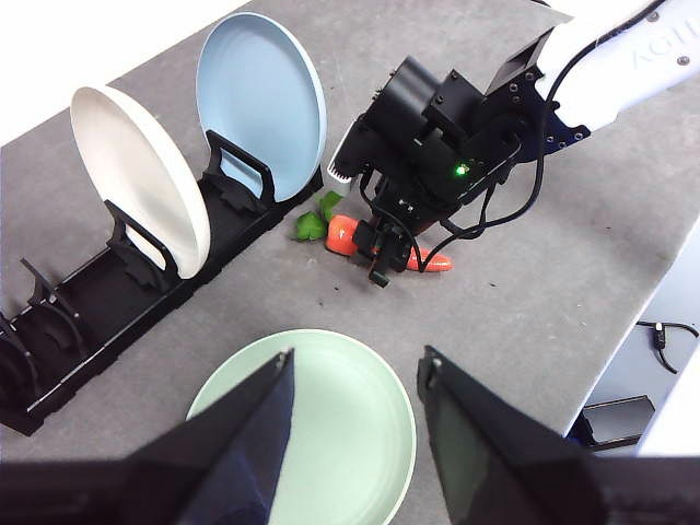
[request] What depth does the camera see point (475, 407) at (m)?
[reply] approx. 0.095m
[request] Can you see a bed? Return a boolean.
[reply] false
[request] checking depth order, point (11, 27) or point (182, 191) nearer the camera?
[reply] point (182, 191)
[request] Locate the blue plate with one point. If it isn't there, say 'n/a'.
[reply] (264, 104)
